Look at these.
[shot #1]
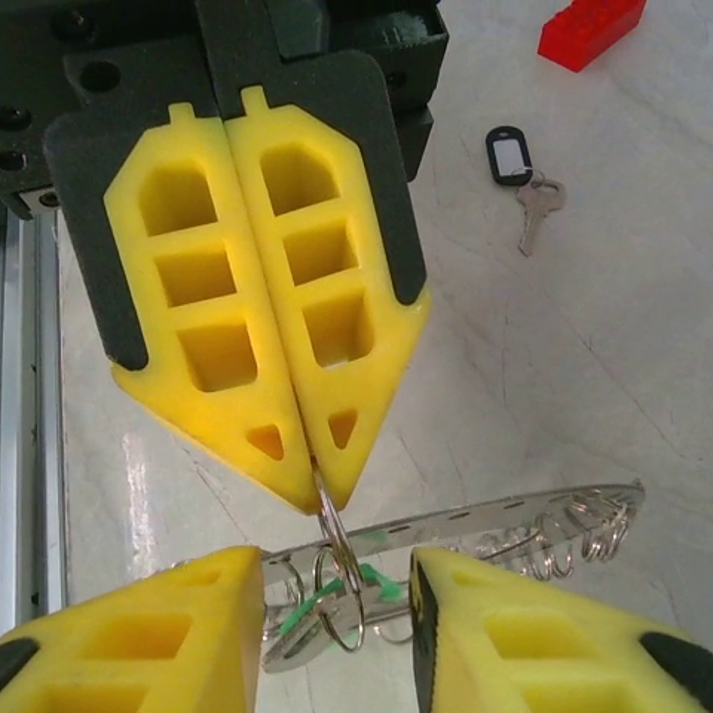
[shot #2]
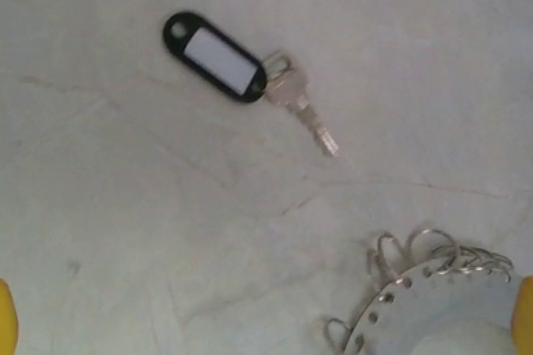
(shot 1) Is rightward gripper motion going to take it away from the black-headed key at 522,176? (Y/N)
N
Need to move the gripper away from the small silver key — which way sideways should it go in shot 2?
left
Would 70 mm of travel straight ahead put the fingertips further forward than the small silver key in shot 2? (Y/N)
N
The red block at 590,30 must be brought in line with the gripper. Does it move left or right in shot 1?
left
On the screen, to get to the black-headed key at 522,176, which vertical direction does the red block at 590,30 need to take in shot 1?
down
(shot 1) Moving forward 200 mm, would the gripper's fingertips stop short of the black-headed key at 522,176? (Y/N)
Y
